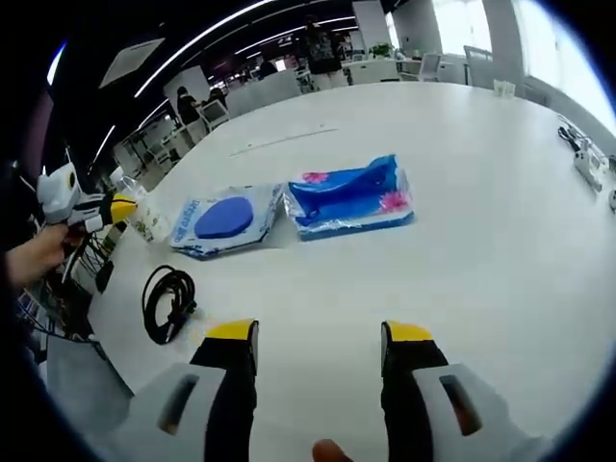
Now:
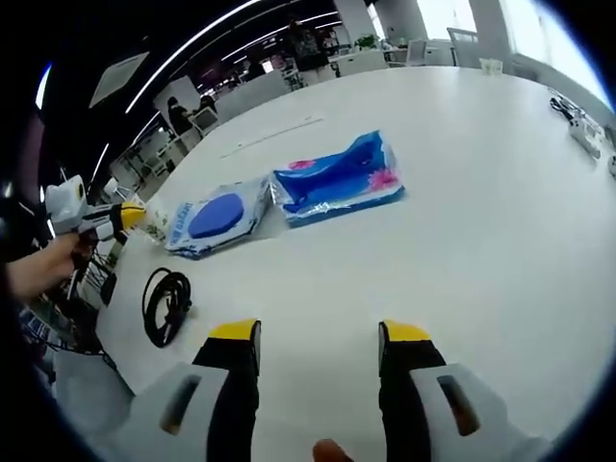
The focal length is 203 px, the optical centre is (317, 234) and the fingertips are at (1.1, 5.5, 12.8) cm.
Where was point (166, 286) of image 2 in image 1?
[168, 283]
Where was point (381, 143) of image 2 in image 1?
[395, 167]
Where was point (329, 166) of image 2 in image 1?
[344, 185]
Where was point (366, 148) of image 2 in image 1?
[380, 170]
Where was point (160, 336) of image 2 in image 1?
[161, 334]
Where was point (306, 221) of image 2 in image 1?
[318, 236]
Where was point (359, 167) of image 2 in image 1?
[372, 187]
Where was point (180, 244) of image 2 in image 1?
[185, 243]
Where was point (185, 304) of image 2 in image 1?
[190, 305]
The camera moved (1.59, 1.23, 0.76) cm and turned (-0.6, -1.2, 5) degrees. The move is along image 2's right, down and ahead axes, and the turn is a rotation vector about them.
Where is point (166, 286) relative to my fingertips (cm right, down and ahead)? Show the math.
Same point in image 1: (168, 283)
Lens distortion: too large to triangulate
Depth ≈ 22.6 cm
Right of the camera ≈ -21.8 cm
Down from the camera ≈ 7.5 cm
Offset = (right, down, depth) − fingertips = (-21.8, 7.5, 22.6) − (1.1, 5.5, 12.8) = (-22.9, 2.0, 9.8) cm
Is that point where the fingertips would close? no
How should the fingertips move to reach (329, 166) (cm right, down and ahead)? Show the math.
Same point in image 1: (344, 185)
Lens distortion: small
Without the rotation = (344, 185) rotated by (0.6, 1.2, -5) degrees = (344, 180)
Shift in x = 344 − 329 = 15 px
Pixels from centre = 344 − 317 = 27 px
Depth = (focal length × move right − pixels from centre × move ahead) / shift = (203 × 1.59 − 27 × 0.76) / 15 = (322.77 − 20.52) / 15 = 302.25 / 15 = 20.1 cm
Right of the camera ≈ 1.3 cm
Down from the camera ≈ -7.0 cm
Offset = (right, down, depth) − fingertips = (1.3, -7.0, 20.1) − (1.1, 5.5, 12.8) = (0.2, -12.5, 7.3) cm
Is that point where the fingertips would close? no
